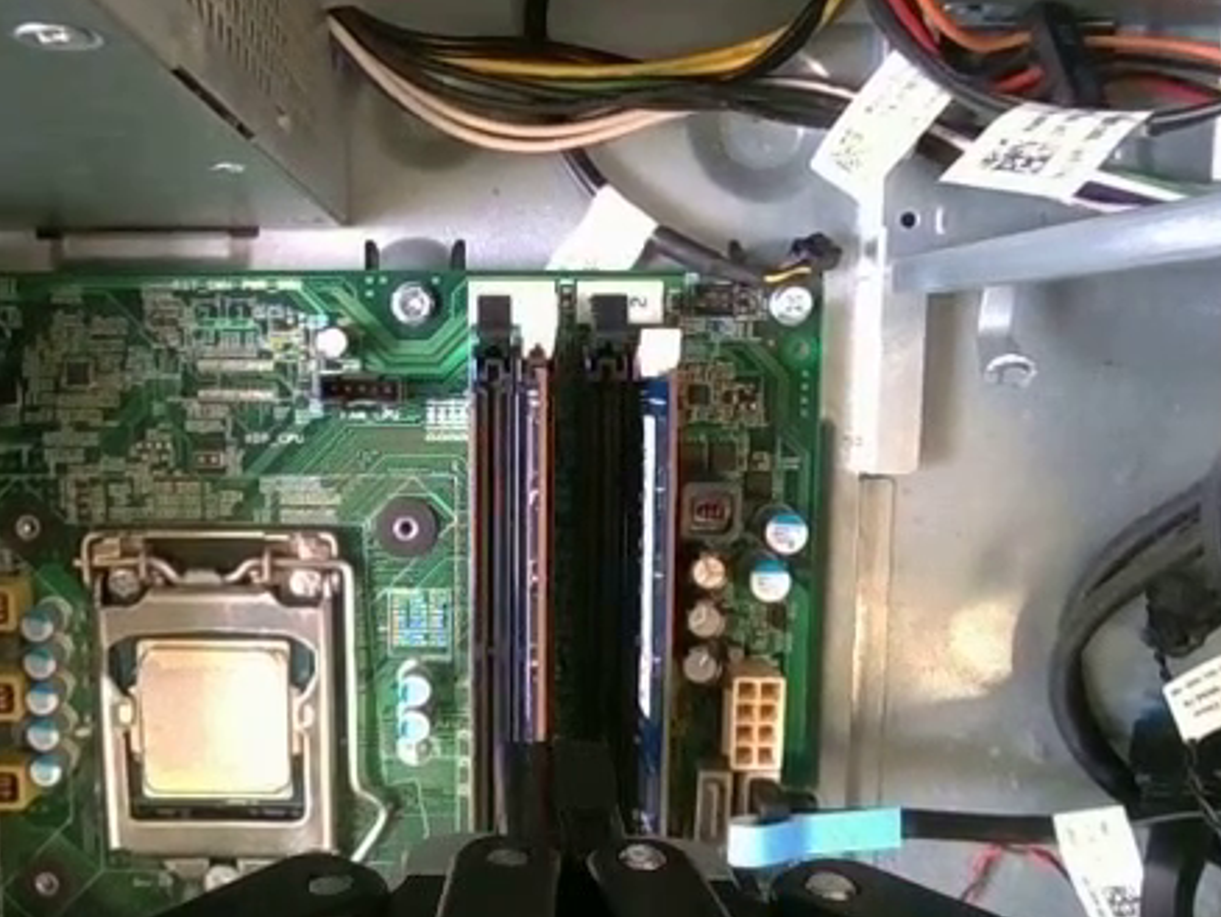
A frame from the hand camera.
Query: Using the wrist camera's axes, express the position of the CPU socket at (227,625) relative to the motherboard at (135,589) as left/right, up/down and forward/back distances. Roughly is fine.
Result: Right by 2 cm, down by 1 cm, back by 0 cm.
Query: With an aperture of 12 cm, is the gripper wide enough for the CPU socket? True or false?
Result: True.
